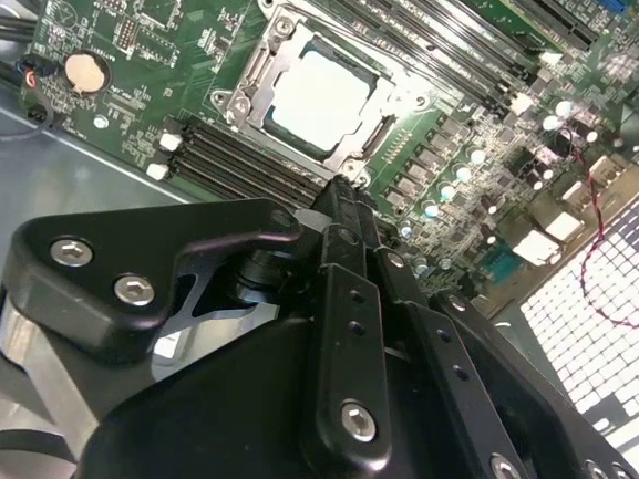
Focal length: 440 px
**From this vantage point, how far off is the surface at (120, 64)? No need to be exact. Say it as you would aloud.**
Twenty-three centimetres.

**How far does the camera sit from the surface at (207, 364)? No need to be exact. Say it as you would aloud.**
Seven centimetres.

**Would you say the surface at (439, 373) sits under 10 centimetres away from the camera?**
Yes.

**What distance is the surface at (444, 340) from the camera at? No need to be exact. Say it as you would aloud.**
Nine centimetres.

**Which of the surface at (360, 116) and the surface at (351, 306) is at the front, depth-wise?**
The surface at (351, 306).

